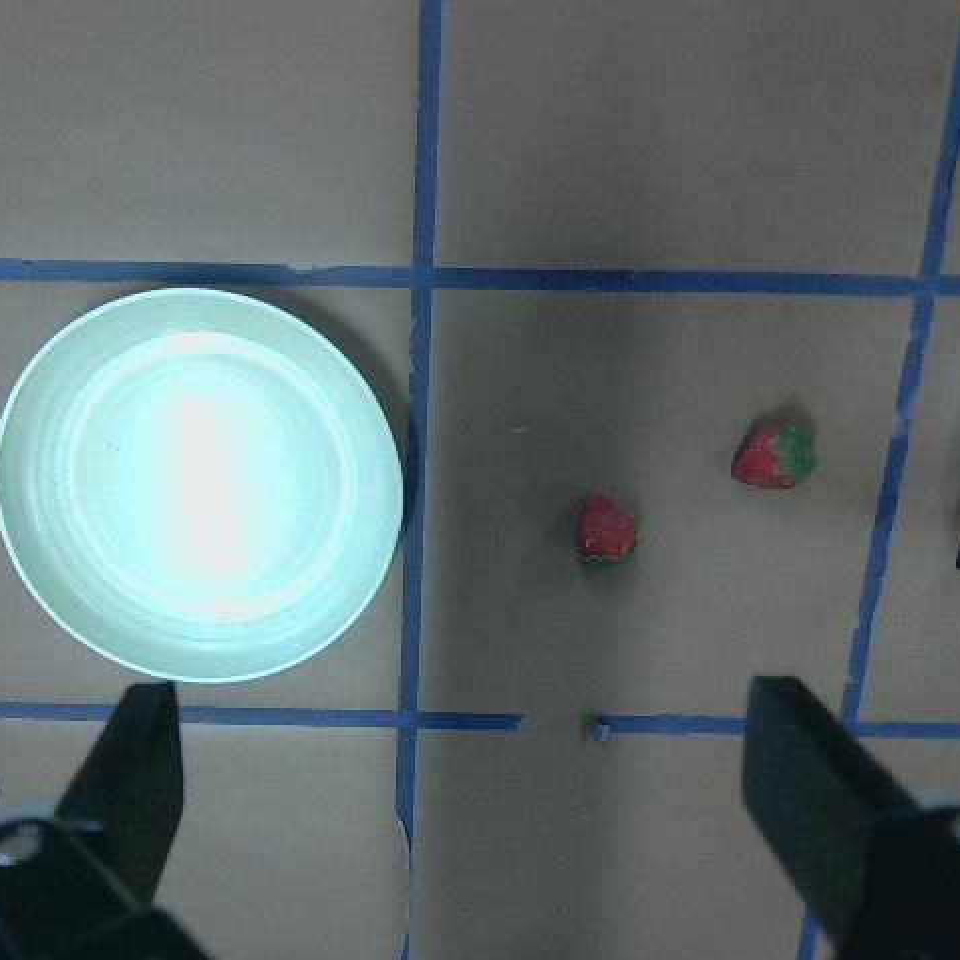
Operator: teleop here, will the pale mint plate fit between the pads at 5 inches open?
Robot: Nope.
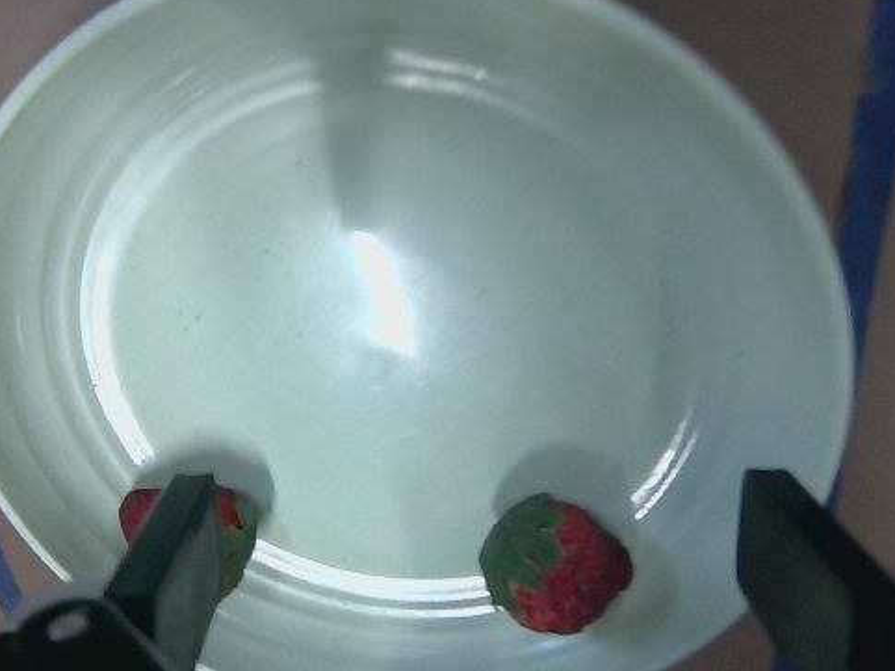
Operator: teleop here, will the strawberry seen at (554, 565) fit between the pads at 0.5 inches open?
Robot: Nope.
